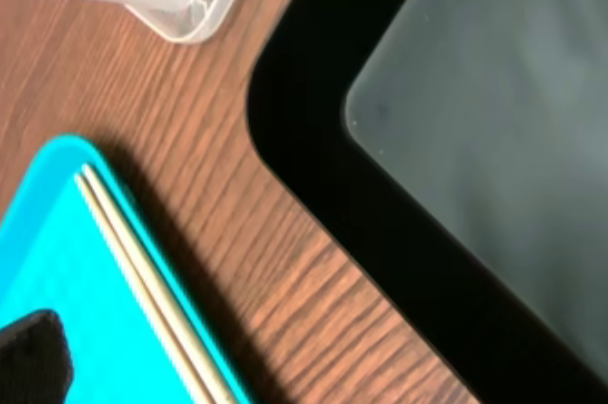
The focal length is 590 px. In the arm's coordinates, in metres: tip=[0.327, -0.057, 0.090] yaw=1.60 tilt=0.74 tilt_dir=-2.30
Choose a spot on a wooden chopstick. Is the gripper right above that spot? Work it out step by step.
Wooden chopstick: at (191, 377)
Spot straight below the gripper: (529, 260)
Gap right in the picture ≈ -0.140 m
Gap up in the picture ≈ -0.061 m
Picture right, in the arm's axes = (cos(yaw), sin(yaw)) = (cos(1.60), sin(1.60)) = (-0.029, 1.000)
Picture up, in the arm's axes = (-sin(yaw), cos(yaw)) = (-1.000, -0.029)
Move = gap right × picture right + gap up × picture up = -0.140 × (-0.029, 1.000) + (-0.061) × (-1.000, -0.029) = (0.065, -0.138) m
New position = tip + move = (0.327, -0.057) + (0.065, -0.138) = (0.392, -0.195) m
Distance to move = √(0.065² + (-0.138)²) = 0.153 m
Lined up (within 0.02 m)? 0.153 ≥ 0.02, so no
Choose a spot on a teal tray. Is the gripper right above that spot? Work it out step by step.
Teal tray: at (49, 269)
Spot straight below the gripper: (529, 260)
Gap right in the picture ≈ -0.268 m
Gap up in the picture ≈ -0.030 m
Picture right, in the arm's axes = (cos(yaw), sin(yaw)) = (cos(1.60), sin(1.60)) = (-0.029, 1.000)
Picture up, in the arm's axes = (-sin(yaw), cos(yaw)) = (-1.000, -0.029)
Move = gap right × picture right + gap up × picture up = -0.268 × (-0.029, 1.000) + (-0.030) × (-1.000, -0.029) = (0.038, -0.267) m
New position = tip + move = (0.327, -0.057) + (0.038, -0.267) = (0.365, -0.324) m
Distance to move = √(0.038² + (-0.267)²) = 0.270 m
Lined up (within 0.02 m)? 0.270 ≥ 0.02, so no
